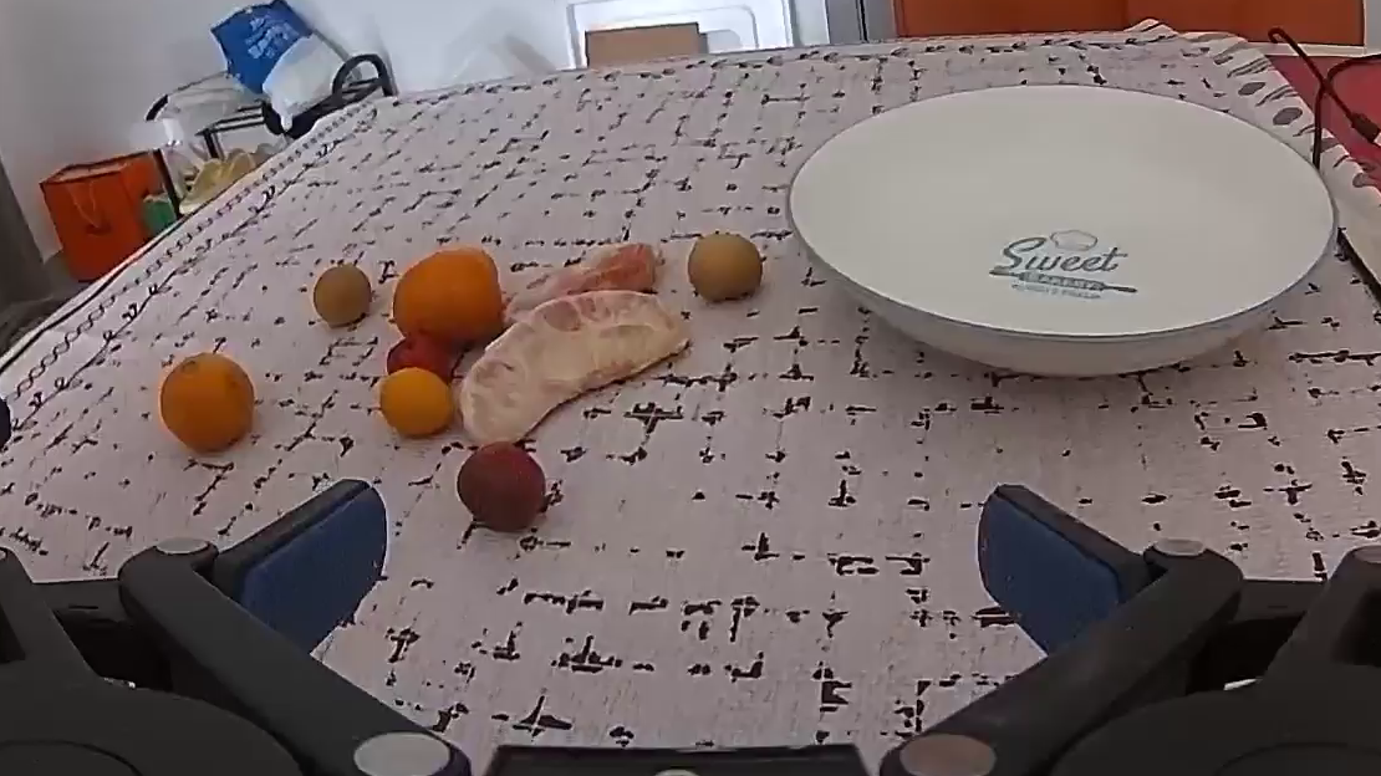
Would it be wrong to deny that the small orange fruit at (204,392) is to the right of the dark red fruit at (502,481), from the camera's perspective? Answer: no
If the dark red fruit at (502,481) were exchanged with the small orange fruit at (204,392), would the dark red fruit at (502,481) have to travel leftward in the camera's view? Answer: yes
